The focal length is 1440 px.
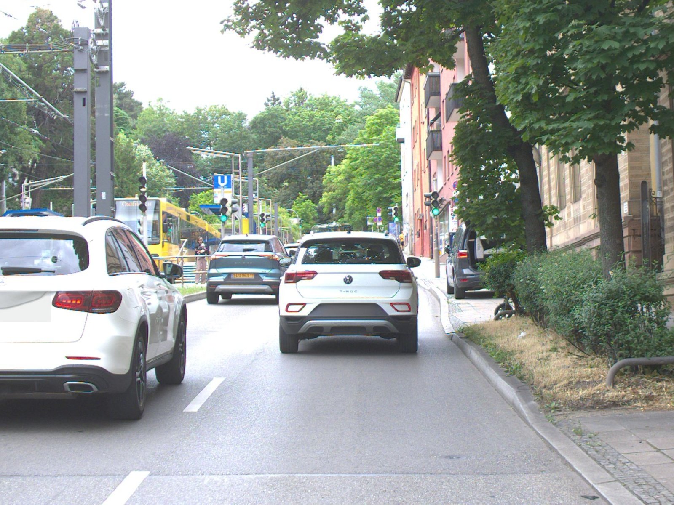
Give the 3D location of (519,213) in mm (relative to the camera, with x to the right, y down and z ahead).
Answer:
(2565, -541, 20261)

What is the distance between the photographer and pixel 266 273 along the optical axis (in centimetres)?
3098

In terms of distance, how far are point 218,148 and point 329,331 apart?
135 ft

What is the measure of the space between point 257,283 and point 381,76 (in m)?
8.83

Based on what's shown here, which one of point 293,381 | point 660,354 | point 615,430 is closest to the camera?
point 615,430

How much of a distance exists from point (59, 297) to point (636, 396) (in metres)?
4.66

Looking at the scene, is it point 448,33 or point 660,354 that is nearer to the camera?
point 660,354

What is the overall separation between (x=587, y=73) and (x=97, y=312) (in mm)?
4306

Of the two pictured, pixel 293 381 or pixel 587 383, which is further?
pixel 293 381

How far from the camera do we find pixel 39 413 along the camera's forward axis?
10459mm

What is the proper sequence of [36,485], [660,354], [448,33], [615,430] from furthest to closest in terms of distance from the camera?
[448,33]
[660,354]
[615,430]
[36,485]

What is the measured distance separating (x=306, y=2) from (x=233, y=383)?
535cm

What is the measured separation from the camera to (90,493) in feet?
28.2

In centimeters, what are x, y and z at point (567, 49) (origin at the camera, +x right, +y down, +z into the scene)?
(190, -167, 1190)

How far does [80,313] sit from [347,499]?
2849mm

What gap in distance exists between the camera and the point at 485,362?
1694cm

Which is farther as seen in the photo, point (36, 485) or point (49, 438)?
point (49, 438)

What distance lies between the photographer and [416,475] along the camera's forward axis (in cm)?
928

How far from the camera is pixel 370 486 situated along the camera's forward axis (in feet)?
28.9

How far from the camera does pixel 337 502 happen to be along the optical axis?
27.5ft

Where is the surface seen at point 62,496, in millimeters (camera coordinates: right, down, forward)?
(-1617, 1428, 8525)

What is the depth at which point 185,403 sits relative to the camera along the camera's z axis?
1298 centimetres

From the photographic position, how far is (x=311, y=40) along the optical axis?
2059cm
